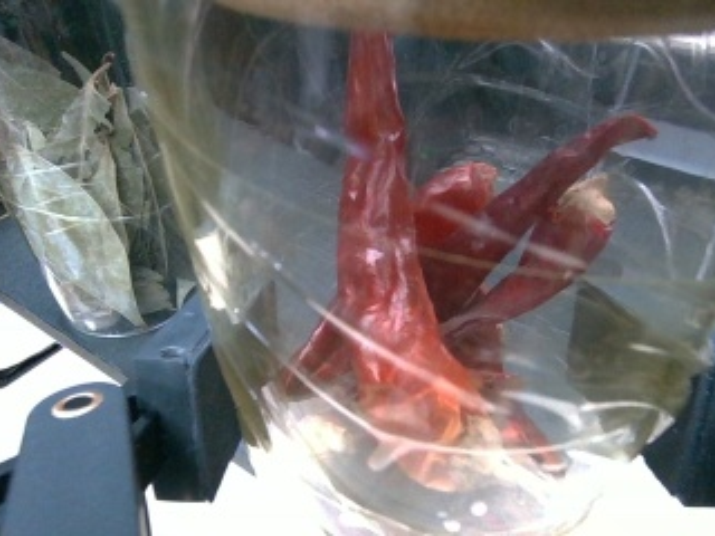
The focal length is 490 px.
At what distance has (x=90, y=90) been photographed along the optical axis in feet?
0.57

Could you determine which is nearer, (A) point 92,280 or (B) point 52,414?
(B) point 52,414

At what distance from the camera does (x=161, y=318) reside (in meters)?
0.23

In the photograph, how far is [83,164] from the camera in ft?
0.60

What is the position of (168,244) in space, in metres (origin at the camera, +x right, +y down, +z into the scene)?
(-0.083, -0.010, 0.219)

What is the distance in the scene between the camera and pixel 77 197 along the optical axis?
0.19 m

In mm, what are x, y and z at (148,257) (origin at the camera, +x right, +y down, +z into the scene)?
(-90, -4, 214)

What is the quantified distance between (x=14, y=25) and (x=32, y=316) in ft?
0.44

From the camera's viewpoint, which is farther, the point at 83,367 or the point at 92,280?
the point at 83,367

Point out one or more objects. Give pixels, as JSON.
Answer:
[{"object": "chili jar", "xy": [468, 278]}]

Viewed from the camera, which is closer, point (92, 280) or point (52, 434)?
point (52, 434)

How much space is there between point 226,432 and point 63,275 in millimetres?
165

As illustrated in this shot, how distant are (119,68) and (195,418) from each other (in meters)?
0.15

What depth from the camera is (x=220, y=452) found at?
77 mm

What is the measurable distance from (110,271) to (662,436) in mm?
204

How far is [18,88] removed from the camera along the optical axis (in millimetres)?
171

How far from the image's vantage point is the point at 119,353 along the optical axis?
21.7 centimetres

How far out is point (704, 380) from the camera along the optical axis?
67 mm
